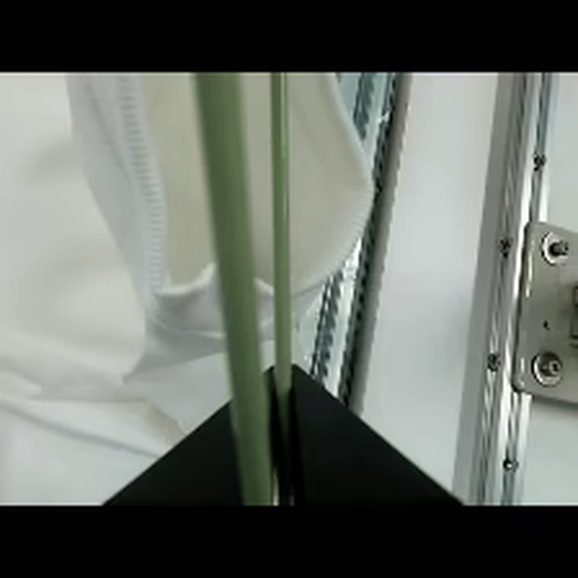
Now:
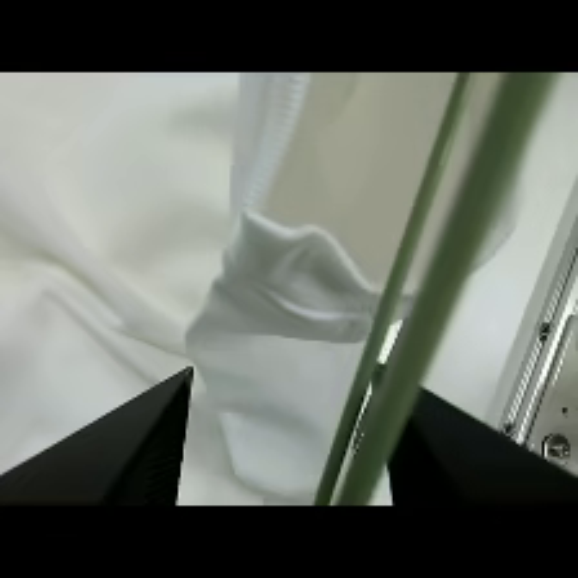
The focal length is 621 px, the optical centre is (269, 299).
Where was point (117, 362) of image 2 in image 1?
[52, 431]
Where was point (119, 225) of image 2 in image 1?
[10, 285]
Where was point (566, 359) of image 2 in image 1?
[534, 270]
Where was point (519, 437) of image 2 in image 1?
[507, 364]
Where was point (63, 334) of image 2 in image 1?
out of view
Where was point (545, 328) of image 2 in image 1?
[505, 244]
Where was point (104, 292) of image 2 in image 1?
[15, 363]
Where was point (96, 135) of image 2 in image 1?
out of view
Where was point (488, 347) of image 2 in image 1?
[451, 280]
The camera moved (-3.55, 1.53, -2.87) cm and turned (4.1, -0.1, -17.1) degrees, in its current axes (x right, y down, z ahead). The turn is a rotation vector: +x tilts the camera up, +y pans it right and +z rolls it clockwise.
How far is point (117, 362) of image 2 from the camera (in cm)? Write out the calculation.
Same point in image 1: (52, 431)
Lens distortion: small
Corrected for the turn = (52, 431) rotated by (-4.1, 0.1, 17.1) degrees = (14, 406)
Disparity in x = 14 - 117 = -103 px
Pixels from centre = 14 - 269 = -255 px
Depth = (focal length × move right - pixels from centre × move ahead) / disparity = (621 × (-3.55) - (-255) × (-2.87)) / (-103) = (-2204.55 - 731.85) / (-103) = -2936.4 / (-103) = 28.5 cm
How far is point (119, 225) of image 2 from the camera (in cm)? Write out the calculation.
Same point in image 1: (10, 285)
Lens distortion: small
Corrected for the turn = (10, 285) rotated by (-4.1, 0.1, 17.1) degrees = (21, 254)
Disparity in x = 21 - 119 = -98 px
Pixels from centre = 21 - 269 = -248 px
Depth = (focal length × move right - pixels from centre × move ahead) / disparity = (621 × (-3.55) - (-248) × (-2.87)) / (-98) = (-2204.55 - 711.76) / (-98) = -2916.31 / (-98) = 29.8 cm
